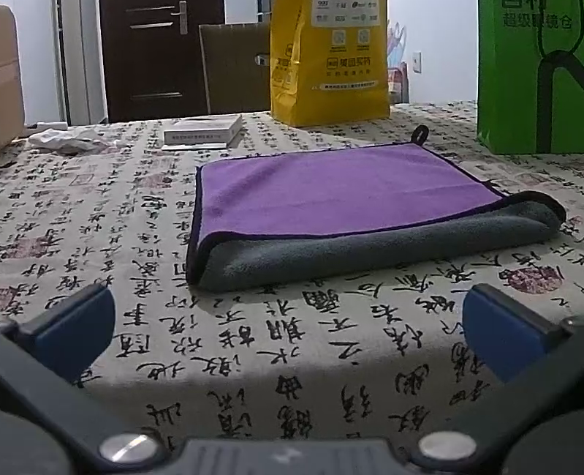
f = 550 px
Tell me the distance from the viewpoint to the spot at pixel (177, 337). Use inches.
=> 12.3
The spot at pixel (380, 176): less than 33 in from camera?
=> Yes.
distance from the spot at pixel (345, 416) to the spot at pixel (292, 17) in inches?
=> 28.0
farther from camera: the spot at pixel (129, 282) or the spot at pixel (61, 245)?
=> spot at pixel (61, 245)
